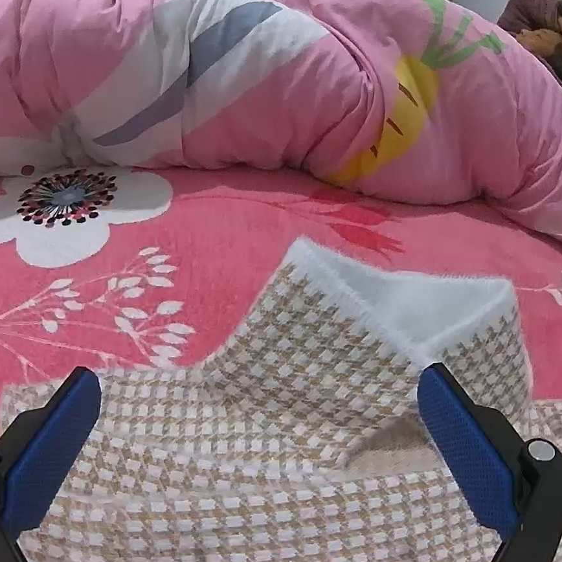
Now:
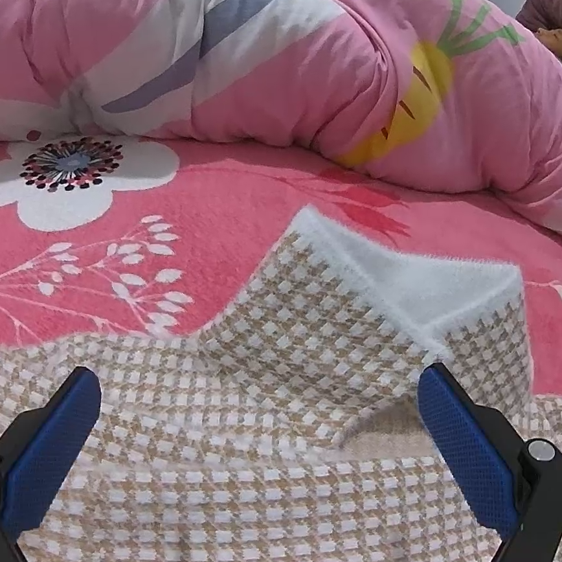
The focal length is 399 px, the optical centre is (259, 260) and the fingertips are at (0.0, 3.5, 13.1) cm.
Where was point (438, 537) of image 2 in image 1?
[445, 546]
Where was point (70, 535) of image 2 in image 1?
out of view
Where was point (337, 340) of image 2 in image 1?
[336, 366]
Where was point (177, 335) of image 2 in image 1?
[182, 367]
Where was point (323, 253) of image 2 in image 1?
[319, 283]
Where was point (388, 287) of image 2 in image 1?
[384, 307]
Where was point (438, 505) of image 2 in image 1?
[443, 517]
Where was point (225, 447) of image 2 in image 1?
[235, 474]
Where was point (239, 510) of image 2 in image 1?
[251, 533]
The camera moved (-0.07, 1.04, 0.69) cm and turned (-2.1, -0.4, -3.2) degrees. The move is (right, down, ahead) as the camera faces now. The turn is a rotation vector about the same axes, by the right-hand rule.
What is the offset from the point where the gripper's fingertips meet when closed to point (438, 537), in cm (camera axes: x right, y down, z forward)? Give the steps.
In image 1: (445, 546)
Lens distortion: too large to triangulate
Depth by eye ≈ 16.1 cm
Right of the camera ≈ 9.7 cm
Down from the camera ≈ 15.0 cm
Offset = (right, down, depth) − fingertips = (9.7, 15.0, 16.1) − (0.0, 3.5, 13.1) = (9.7, 11.5, 3.0) cm
Between the fingers? no
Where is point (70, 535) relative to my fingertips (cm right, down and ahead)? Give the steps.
In image 1: out of view, so can't triangulate
Depth by eye ≈ 13.9 cm
Right of the camera ≈ -8.9 cm
Down from the camera ≈ 13.0 cm
Offset = (right, down, depth) − fingertips = (-8.9, 13.0, 13.9) − (0.0, 3.5, 13.1) = (-8.9, 9.5, 0.8) cm
Between the fingers? no
